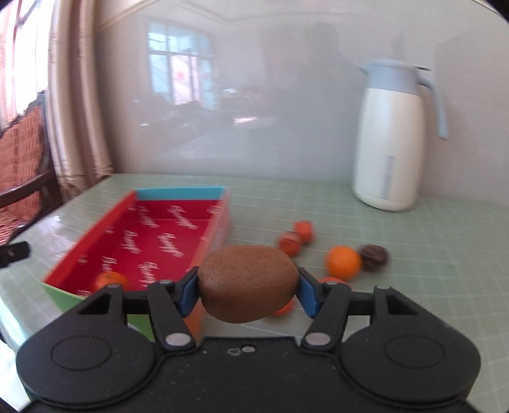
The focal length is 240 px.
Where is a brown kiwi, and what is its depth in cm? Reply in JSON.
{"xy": [248, 276], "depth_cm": 10.4}
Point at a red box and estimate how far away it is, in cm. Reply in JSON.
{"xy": [165, 229], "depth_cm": 36.5}
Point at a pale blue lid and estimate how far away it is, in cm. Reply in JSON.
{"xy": [393, 78], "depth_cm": 28.0}
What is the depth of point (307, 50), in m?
0.397
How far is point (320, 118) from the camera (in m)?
0.460
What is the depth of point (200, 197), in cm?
36.0
